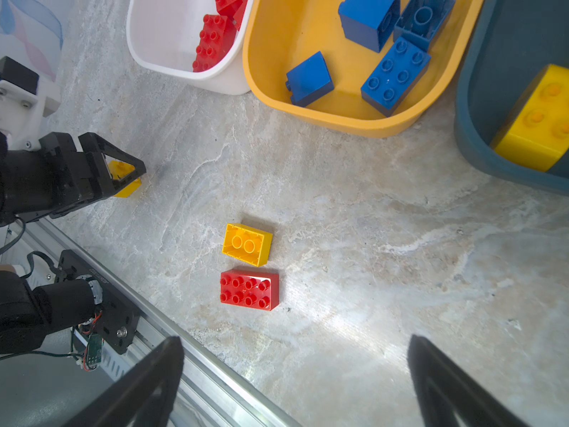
**Question:** The gripper must shift which way to line up with the blue lego seen at (402,67), left or right?
**Answer:** right

**Question:** How would the gripper need to translate, in its own coordinates, for its tips to touch the yellow tub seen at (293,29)? Measure in millimeters.
**Answer:** 1 to the right; 134 up; 232 forward

**Question:** Give me the depth of the blue lego seen at (402,67). Measure in millimeters.
**Answer:** 196

